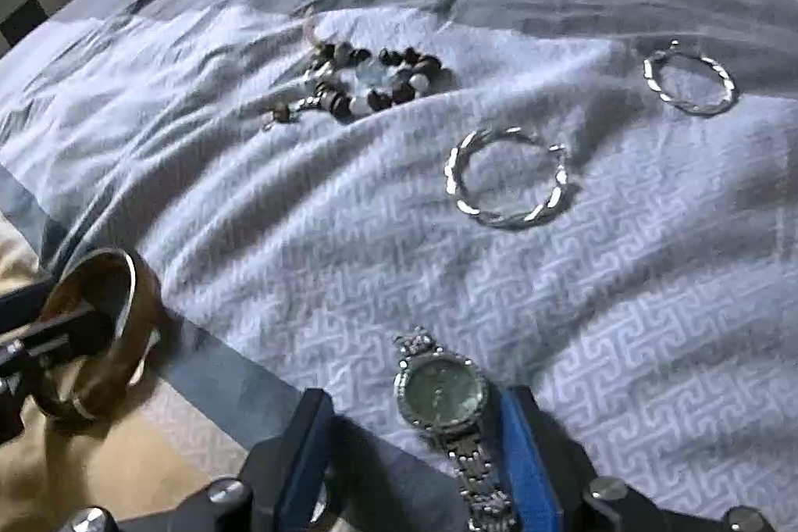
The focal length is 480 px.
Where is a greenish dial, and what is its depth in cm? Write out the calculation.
Location: (444, 392)
Edge pixels: (404, 391), (484, 391)
Size in the image = 484 − 404 = 80 px
True size ≈ 2.0 cm
Distance from the camera = focal length × true size ÷ size in the image = 480 × 2.0 ÷ 80 = 12.0 cm
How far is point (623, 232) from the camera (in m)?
0.13
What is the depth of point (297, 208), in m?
0.16
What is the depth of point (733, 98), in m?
0.15
